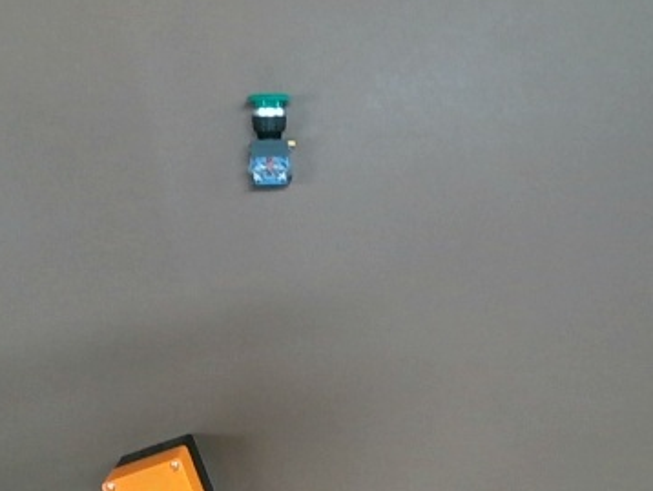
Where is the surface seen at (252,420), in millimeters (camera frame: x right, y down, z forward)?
(-69, 163, 651)

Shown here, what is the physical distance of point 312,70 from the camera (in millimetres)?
624

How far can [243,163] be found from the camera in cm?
63.0

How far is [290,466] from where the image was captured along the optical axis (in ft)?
2.151

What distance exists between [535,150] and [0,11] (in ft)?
1.599

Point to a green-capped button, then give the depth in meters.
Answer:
(269, 139), 0.602 meters

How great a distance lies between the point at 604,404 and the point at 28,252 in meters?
0.547

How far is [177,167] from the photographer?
2.063ft

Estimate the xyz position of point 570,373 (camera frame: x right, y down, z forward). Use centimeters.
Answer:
(22.4, 11.8, 65.2)

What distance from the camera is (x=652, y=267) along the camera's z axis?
2.116 feet

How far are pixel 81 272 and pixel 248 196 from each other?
0.553ft

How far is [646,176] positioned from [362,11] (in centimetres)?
29.2

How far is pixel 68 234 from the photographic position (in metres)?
0.632

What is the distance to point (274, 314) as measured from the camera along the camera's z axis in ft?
2.108

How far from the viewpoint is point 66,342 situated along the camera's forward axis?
641 millimetres
